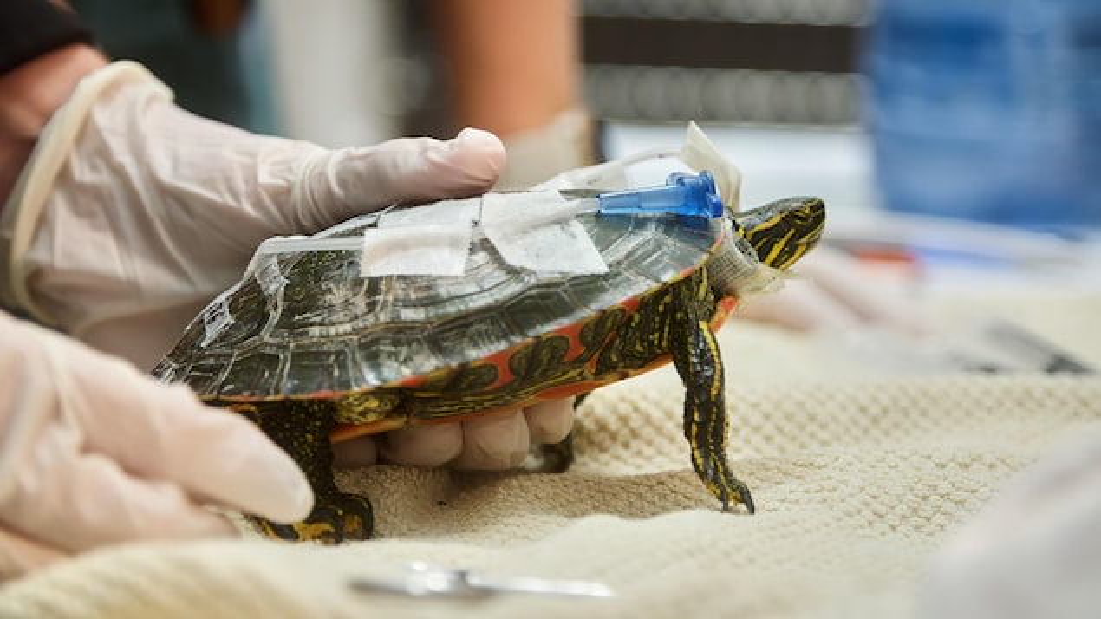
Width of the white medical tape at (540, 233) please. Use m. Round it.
Just about 0.02 m.
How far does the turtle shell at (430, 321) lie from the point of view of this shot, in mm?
Looks like 487 mm.
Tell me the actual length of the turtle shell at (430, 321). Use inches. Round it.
It's 6 in long.
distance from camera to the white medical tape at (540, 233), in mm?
Maybe 502 mm.
